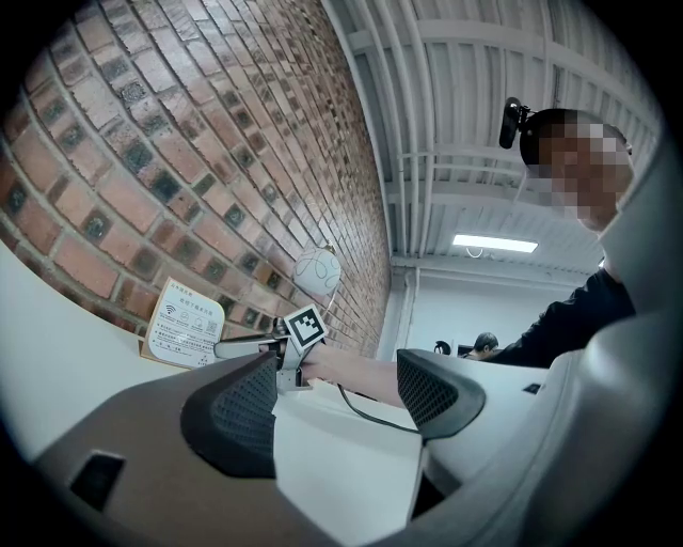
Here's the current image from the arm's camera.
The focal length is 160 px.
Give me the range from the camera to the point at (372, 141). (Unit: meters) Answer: 1.175 meters
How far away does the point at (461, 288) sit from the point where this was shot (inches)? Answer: 107.7 inches
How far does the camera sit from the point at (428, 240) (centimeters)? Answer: 277.9 centimeters
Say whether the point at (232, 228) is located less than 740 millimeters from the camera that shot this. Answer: yes
